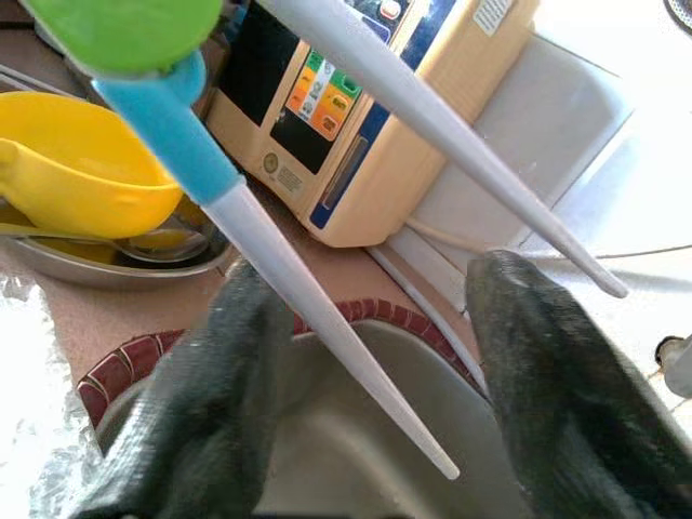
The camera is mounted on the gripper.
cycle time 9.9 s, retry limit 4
What's farther from the viewpoint: the surface at (x=322, y=386) or the surface at (x=48, y=135)?
The surface at (x=322, y=386).
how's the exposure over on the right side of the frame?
very bright, washed out
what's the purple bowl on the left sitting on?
it's yellow, not purple; it's in a metal dish
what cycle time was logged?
9.9 s
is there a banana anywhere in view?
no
Between the surface at (x=12, y=422) and the blue sleeve seen at (x=163, y=112), which is nearer the lens?
The blue sleeve seen at (x=163, y=112).
